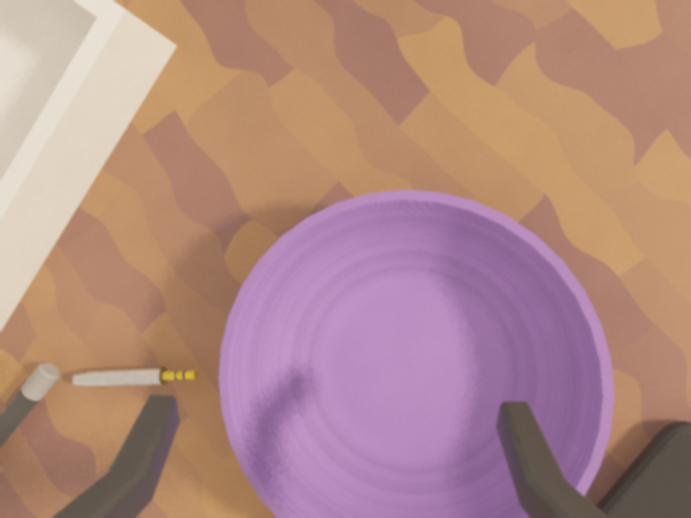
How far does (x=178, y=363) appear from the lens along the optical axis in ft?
0.73

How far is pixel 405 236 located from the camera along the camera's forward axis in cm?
19.1

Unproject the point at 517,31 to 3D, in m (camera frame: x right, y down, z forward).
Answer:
(0.059, -0.078, 0.195)

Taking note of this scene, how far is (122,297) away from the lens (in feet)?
0.74

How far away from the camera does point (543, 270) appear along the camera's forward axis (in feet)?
0.56

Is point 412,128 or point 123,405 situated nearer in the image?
point 412,128

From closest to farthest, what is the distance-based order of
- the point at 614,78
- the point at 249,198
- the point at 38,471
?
the point at 614,78, the point at 249,198, the point at 38,471

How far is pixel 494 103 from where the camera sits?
0.647 feet

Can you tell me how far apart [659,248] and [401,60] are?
4.29 inches

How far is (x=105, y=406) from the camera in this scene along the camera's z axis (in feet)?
0.75

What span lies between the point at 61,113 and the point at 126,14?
0.04m

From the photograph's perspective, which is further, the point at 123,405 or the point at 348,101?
the point at 123,405

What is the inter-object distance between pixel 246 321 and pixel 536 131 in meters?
0.12

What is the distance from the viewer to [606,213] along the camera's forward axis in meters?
0.19

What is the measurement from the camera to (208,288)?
0.721 feet

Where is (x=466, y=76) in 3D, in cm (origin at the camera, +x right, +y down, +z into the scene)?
(4.2, -6.4, 19.9)
